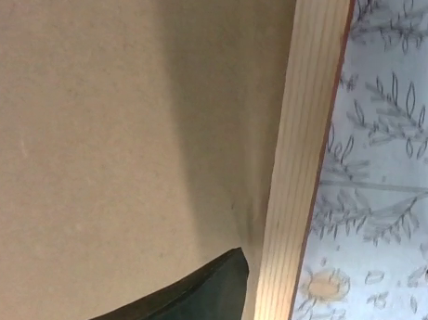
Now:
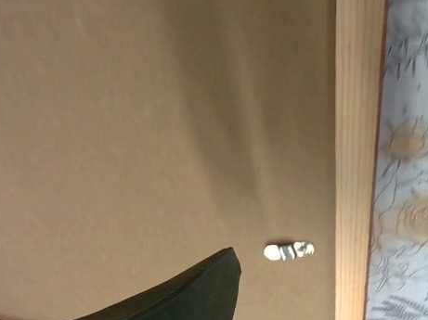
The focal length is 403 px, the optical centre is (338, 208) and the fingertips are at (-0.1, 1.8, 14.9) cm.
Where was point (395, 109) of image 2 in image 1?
[315, 260]
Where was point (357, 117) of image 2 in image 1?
[281, 260]
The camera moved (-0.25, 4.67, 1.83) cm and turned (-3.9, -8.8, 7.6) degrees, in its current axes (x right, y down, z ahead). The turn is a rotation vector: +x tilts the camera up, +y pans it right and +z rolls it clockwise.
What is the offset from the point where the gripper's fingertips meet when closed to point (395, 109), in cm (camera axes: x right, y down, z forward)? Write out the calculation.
In image 1: (315, 260)
Lens distortion: small
With the camera's turn undone = (315, 260) rotated by (3.9, 8.8, -7.6) degrees = (382, 231)
Disparity in y = 231 - 109 = 122 px
Pixels from centre = 231 - 208 = 23 px
Depth = (focal length * move down - pixels from centre * move ahead) / disparity = (403 * 4.67 - 23 * 1.83) / 122 = (1882.01 - 42.09) / 122 = 1839.92 / 122 = 15.1 cm
Right of the camera = (x - centre x) * depth / focal length = (395 - 338) * 15.1 / 403 = 2.1 cm
Down from the camera = (y - centre y) * depth / focal length = (109 - 208) * 15.1 / 403 = -3.7 cm
Offset = (right, down, depth) - fingertips = (2.1, -3.7, 15.1) - (-0.1, 1.8, 14.9) = (2.2, -5.5, 0.2) cm
Between the fingers? no
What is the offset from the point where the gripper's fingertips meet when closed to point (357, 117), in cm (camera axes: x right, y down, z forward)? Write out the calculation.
In image 1: (281, 260)
Lens distortion: small
With the camera's turn undone = (281, 260) rotated by (3.9, 8.8, -7.6) degrees = (349, 235)
Disparity in y = 235 - 117 = 118 px
Pixels from centre = 235 - 208 = 27 px
Depth = (focal length * move down - pixels from centre * move ahead) / disparity = (403 * 4.67 - 27 * 1.83) / 118 = (1882.01 - 49.41) / 118 = 1832.6 / 118 = 15.5 cm
Right of the camera = (x - centre x) * depth / focal length = (357 - 338) * 15.5 / 403 = 0.7 cm
Down from the camera = (y - centre y) * depth / focal length = (117 - 208) * 15.5 / 403 = -3.5 cm
Offset = (right, down, depth) - fingertips = (0.7, -3.5, 15.5) - (-0.1, 1.8, 14.9) = (0.8, -5.3, 0.6) cm
Between the fingers? no
